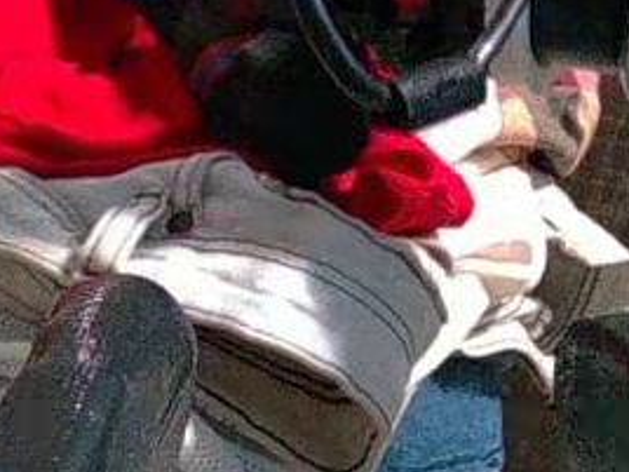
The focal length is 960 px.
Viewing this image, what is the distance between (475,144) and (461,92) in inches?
7.46

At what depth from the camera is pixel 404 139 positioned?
338mm

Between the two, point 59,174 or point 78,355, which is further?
point 59,174

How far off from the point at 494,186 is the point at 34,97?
7.41 inches

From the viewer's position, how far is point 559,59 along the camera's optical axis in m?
0.28

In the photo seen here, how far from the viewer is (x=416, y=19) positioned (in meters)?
0.29

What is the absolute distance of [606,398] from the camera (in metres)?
0.09

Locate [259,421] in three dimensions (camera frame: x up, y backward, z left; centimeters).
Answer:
(-5.4, -27.5, 1.6)

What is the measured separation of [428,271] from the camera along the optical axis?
317mm

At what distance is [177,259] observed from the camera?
27.4 cm

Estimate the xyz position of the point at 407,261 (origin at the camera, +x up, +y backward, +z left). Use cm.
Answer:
(-0.9, -31.1, -3.0)

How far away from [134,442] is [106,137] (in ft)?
0.88

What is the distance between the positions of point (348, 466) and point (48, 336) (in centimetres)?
20.1

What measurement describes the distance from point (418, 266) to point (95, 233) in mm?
107

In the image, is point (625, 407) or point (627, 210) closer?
point (625, 407)

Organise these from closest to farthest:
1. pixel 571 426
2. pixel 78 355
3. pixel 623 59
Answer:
pixel 78 355
pixel 571 426
pixel 623 59

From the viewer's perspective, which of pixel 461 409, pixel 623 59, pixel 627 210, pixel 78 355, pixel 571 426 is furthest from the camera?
pixel 627 210

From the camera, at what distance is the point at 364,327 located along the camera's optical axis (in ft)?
0.92

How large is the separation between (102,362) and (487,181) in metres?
0.34

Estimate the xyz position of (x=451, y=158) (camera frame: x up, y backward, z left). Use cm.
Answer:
(3.2, -40.2, -5.8)

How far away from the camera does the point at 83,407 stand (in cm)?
7.3

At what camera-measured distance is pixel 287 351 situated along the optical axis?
0.26 meters

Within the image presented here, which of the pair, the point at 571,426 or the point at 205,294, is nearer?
the point at 571,426
